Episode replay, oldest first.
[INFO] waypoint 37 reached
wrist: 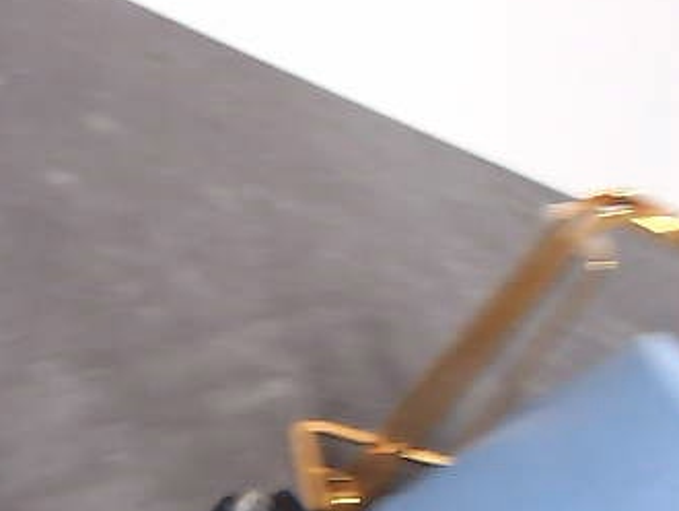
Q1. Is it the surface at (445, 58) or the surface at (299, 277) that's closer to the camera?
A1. the surface at (299, 277)

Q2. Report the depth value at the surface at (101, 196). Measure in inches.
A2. 19.0 inches

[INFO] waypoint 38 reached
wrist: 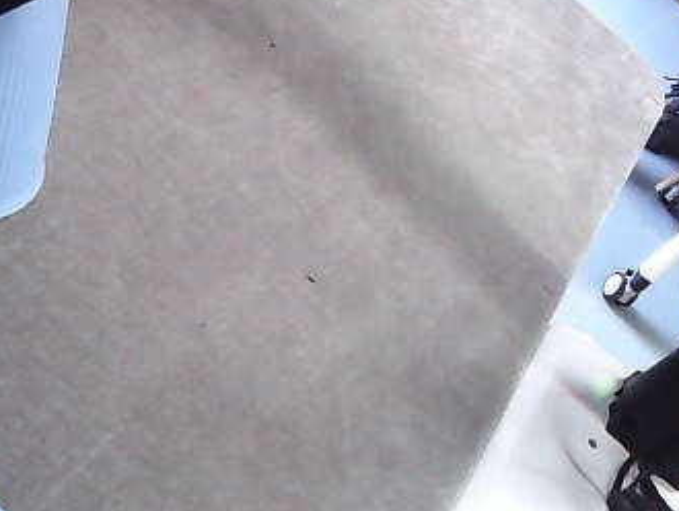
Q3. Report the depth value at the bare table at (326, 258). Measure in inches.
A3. 20.7 inches

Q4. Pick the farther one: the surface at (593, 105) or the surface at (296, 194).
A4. the surface at (593, 105)

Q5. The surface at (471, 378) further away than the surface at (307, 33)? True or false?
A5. false

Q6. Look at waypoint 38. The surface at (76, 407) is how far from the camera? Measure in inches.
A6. 15.3 inches

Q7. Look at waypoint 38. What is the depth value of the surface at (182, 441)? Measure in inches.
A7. 16.0 inches

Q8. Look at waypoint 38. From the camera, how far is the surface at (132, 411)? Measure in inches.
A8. 15.8 inches

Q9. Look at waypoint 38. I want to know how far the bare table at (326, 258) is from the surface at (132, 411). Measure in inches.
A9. 6.4 inches

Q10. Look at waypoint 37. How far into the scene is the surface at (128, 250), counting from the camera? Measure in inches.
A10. 18.0 inches

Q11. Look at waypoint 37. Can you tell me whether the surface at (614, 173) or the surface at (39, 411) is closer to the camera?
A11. the surface at (39, 411)

